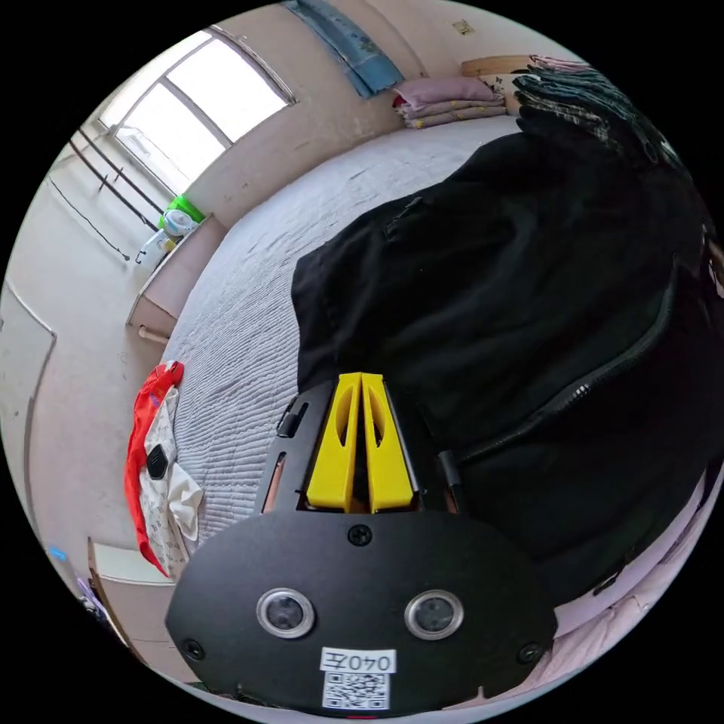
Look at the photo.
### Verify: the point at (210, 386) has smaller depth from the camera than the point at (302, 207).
Yes

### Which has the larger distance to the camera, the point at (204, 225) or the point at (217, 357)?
The point at (204, 225)

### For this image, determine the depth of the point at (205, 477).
23.3 cm

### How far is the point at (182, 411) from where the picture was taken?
36.5 cm

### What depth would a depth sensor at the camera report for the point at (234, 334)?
37.3 cm

